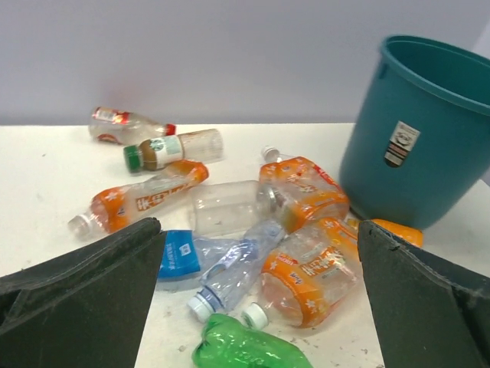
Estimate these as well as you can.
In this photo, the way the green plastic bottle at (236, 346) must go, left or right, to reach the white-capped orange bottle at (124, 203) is left.
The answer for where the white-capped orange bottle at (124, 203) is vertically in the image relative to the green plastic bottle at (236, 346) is up.
